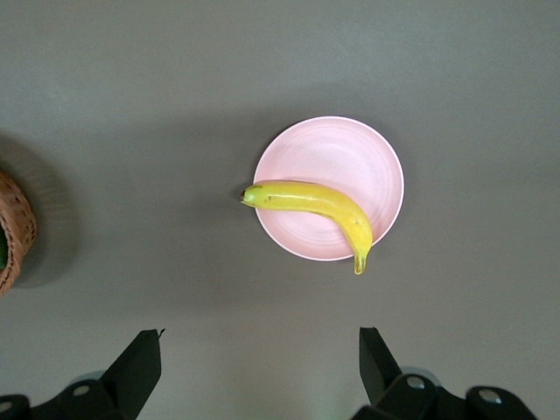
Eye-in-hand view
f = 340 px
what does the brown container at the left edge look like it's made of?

it looks like it's made of woven wicker.

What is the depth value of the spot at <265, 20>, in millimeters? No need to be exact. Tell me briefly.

The camera is 406 millimetres from the spot at <265, 20>.

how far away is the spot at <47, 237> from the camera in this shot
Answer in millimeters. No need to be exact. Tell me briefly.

Approximately 514 millimetres.

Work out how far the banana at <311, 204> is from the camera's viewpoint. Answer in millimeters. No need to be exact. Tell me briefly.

About 431 millimetres.

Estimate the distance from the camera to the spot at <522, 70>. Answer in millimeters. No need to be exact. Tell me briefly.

I'd estimate 412 millimetres.

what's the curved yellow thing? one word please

banana

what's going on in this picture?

a banana lies across a pink plate on a grey surface, with part of a woven basket at the left and black gripper fingers at the bottom.

